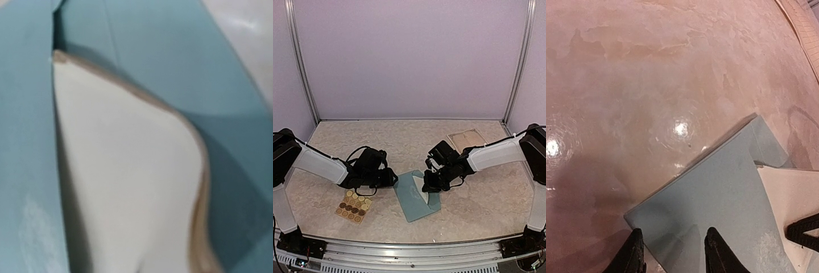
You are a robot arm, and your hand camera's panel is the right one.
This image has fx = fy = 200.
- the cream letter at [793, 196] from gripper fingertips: 11.9 cm
